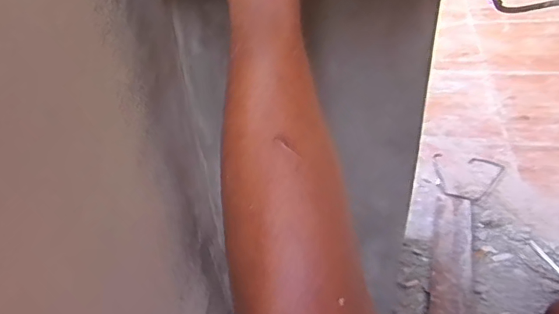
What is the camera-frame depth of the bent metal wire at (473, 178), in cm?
116.5
